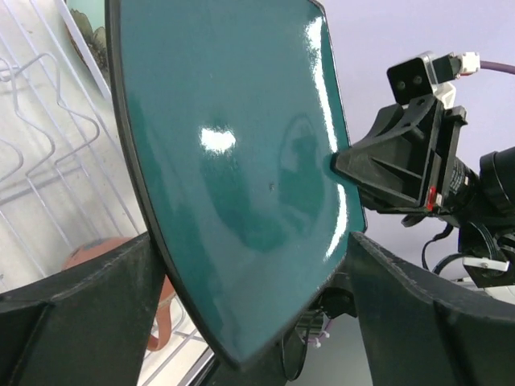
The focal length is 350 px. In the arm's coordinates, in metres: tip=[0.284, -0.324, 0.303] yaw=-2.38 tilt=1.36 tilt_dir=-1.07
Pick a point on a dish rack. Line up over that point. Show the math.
Dish rack: pixel (32, 196)
Where the gripper would land: (241, 239)
Error right in the picture: about -0.020 m
Error up in the picture: about 0.079 m
Picture right, in the arm's axes = (cos(yaw), sin(yaw)) = (cos(-2.38), sin(-2.38)) = (-0.724, -0.690)
Picture up, in the arm's axes = (-sin(yaw), cos(yaw)) = (0.690, -0.724)
Move = error right * picture right + error up * picture up = -0.020 * (-0.724, -0.690) + 0.079 * (0.690, -0.724) = (0.069, -0.043) m
New position = tip + move = (0.284, -0.324) + (0.069, -0.043) = (0.353, -0.367) m
Length of the move = sqrt(0.069^2 + (-0.043)^2) = 0.081 m
Lined up before the move (within 0.02 m)? 0.081 >= 0.02, so no
